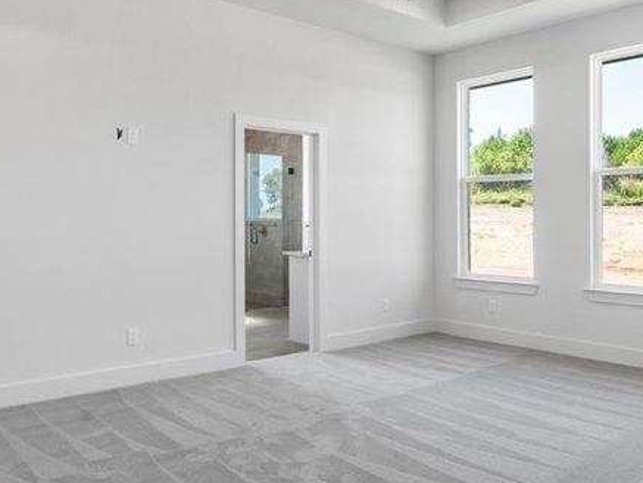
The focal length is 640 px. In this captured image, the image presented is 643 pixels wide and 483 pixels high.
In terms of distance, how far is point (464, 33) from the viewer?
235 inches

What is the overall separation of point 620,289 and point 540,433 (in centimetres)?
228

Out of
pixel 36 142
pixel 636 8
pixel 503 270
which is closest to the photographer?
pixel 36 142

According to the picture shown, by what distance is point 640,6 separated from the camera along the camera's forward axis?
5.18m

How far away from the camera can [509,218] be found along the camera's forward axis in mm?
6283

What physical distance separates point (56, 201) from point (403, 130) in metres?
3.62

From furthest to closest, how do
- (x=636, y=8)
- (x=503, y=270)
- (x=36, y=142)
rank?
(x=503, y=270) > (x=636, y=8) > (x=36, y=142)

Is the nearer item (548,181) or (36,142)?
(36,142)

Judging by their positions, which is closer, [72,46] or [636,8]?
[72,46]

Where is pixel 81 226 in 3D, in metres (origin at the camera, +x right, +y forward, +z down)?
(-1.66, 4.43, -0.11)

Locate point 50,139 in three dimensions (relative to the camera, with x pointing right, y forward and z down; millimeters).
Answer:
(-1818, 4263, -691)

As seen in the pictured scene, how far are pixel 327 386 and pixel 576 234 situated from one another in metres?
2.65

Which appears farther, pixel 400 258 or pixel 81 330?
pixel 400 258

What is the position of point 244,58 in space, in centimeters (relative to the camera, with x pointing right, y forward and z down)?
(-64, 525, -153)

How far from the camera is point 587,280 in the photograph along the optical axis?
562cm

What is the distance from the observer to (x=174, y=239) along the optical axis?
4.91 metres

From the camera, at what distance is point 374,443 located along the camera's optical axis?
350 cm

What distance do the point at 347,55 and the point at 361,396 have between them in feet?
10.7

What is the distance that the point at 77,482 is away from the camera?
2.98m

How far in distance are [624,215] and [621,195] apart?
18 cm

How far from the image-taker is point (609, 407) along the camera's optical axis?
164 inches

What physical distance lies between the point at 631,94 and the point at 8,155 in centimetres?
485

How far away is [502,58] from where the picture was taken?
6170 millimetres
